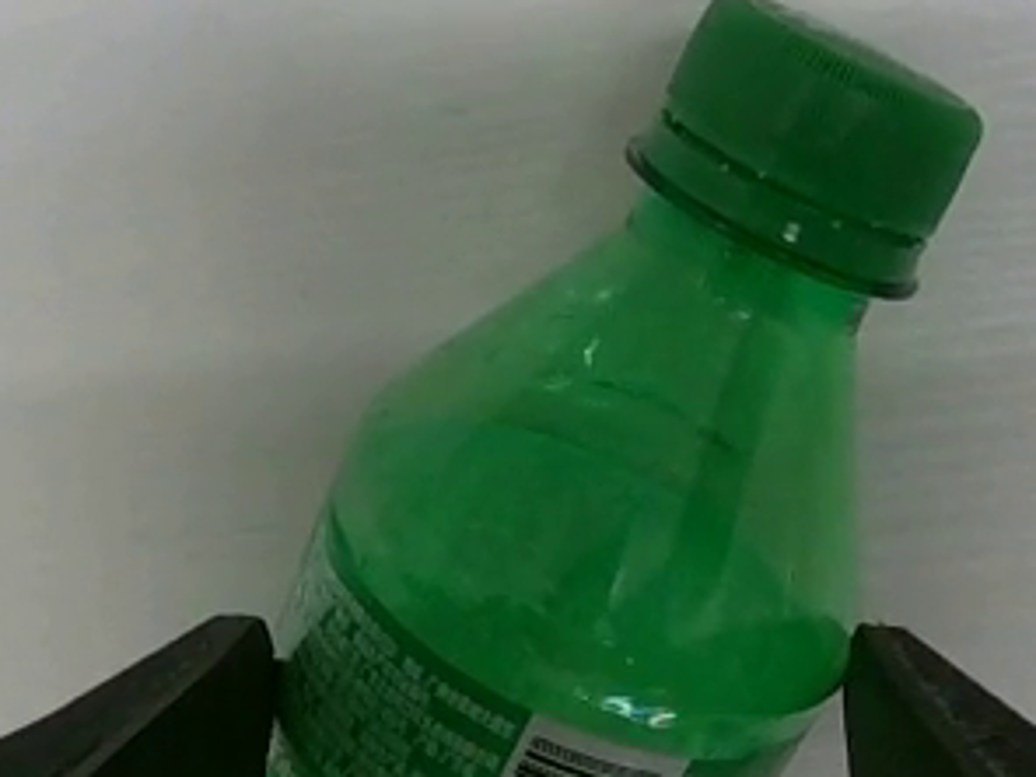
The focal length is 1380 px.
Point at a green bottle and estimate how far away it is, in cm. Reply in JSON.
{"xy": [565, 642], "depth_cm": 12.6}
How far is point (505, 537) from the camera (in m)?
0.128
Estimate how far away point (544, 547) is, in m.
0.127
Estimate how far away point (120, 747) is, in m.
0.106
